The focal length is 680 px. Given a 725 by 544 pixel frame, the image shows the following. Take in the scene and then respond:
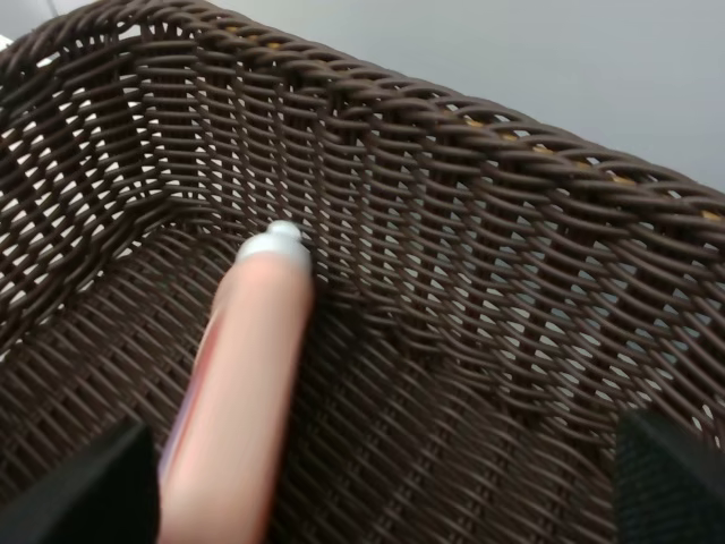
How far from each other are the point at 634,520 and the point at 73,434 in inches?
9.96

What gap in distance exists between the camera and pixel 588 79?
1.167ft

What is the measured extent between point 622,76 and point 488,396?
0.570 feet

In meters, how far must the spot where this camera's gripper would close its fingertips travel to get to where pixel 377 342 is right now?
0.215

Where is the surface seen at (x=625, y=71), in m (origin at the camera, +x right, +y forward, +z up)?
(0.131, 0.343, 0.101)

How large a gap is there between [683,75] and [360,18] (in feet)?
0.590

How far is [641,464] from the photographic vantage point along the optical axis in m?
0.111

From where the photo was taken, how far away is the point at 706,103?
33.0cm

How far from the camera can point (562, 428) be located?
299 millimetres

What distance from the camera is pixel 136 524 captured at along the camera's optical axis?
0.379 feet

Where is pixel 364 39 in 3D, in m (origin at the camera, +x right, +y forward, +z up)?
(0.001, 0.410, 0.141)

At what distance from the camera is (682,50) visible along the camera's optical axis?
0.321 meters

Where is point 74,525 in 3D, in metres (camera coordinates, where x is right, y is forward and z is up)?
(-0.039, 0.094, -0.034)

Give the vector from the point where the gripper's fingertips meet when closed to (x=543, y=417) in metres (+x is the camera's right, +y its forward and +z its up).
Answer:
(0.075, 0.183, -0.032)

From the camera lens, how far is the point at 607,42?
33.8cm

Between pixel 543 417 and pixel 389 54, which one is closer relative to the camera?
pixel 543 417

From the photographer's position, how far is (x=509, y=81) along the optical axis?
381mm

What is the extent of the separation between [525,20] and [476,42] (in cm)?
3.0

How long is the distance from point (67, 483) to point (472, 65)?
1.120 feet

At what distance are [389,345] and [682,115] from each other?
18.4cm

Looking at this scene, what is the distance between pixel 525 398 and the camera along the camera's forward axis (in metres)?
0.303
